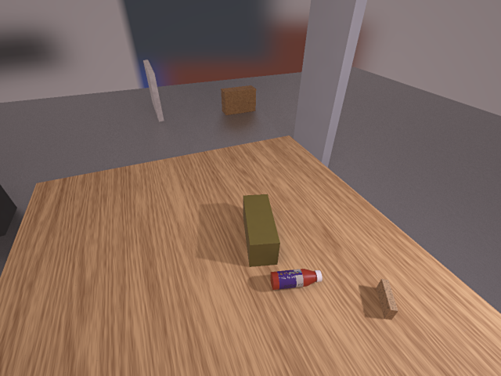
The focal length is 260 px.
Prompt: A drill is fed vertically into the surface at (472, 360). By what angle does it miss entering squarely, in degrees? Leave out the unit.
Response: 0

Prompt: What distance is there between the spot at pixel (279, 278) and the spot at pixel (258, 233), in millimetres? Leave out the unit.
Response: 127

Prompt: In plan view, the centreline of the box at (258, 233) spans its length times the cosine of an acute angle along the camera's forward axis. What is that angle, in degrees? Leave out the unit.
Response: 7

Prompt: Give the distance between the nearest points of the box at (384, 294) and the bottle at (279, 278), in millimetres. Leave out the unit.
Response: 147

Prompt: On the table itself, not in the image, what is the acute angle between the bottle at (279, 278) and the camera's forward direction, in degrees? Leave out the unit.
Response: 82

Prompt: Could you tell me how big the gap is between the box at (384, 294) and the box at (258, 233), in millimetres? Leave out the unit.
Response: 267

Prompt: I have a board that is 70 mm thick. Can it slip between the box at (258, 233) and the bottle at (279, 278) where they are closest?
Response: No.

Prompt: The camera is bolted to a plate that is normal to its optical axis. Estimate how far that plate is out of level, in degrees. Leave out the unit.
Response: 52

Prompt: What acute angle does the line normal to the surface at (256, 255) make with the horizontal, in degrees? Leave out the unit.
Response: 0

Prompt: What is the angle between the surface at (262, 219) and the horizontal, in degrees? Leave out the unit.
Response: 0

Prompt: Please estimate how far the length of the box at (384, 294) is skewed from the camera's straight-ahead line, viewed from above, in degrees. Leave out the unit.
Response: 7

